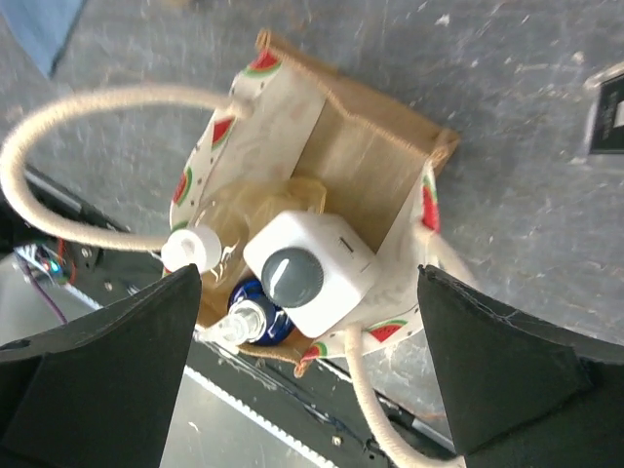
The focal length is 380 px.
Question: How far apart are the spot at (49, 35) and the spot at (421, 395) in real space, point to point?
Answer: 60.2 cm

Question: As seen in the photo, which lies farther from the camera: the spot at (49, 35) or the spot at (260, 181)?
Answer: the spot at (49, 35)

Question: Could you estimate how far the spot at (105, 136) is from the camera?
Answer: 46.2 cm

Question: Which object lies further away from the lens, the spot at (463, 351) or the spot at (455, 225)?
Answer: the spot at (455, 225)

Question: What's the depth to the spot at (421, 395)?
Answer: 40.1 cm

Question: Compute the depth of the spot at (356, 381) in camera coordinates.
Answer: 23.1 cm

